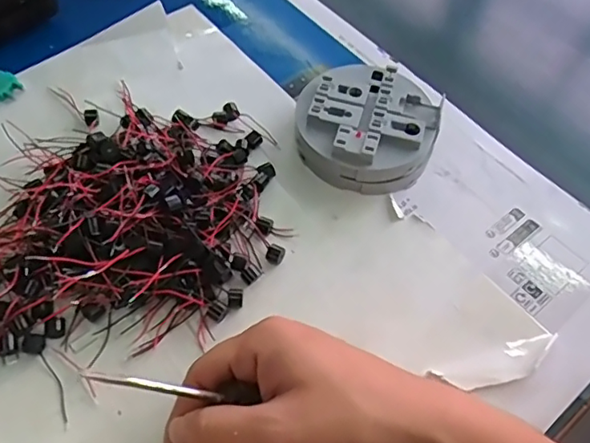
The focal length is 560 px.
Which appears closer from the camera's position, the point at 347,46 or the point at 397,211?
the point at 397,211

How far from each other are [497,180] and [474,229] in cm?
5.2

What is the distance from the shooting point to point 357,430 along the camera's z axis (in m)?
0.242

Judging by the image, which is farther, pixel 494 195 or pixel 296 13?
pixel 296 13

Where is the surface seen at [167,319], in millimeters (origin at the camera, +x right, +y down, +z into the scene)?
(-79, 61, 347)

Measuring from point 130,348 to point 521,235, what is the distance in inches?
10.88

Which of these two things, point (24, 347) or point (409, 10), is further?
point (409, 10)

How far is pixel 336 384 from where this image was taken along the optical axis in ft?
0.824

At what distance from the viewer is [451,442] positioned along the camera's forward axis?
0.813 ft

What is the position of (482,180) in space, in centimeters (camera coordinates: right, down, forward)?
(14.3, -3.1, 42.4)

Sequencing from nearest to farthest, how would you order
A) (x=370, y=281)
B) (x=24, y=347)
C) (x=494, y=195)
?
(x=24, y=347) < (x=370, y=281) < (x=494, y=195)

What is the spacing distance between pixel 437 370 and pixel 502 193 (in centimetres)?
15.3

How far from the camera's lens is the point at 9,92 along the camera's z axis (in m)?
0.433

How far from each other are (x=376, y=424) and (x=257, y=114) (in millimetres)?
269

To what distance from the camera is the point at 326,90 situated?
16.26 inches

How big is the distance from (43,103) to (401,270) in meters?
0.300

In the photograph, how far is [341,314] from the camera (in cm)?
35.9

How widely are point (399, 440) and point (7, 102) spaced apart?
1.241 feet

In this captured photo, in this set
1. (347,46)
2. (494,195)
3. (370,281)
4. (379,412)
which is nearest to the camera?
(379,412)

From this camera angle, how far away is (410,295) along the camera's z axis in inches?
14.53

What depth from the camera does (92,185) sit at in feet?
1.175

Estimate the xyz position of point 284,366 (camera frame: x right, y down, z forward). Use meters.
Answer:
(-0.005, 0.068, 0.261)

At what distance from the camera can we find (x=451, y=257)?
387mm
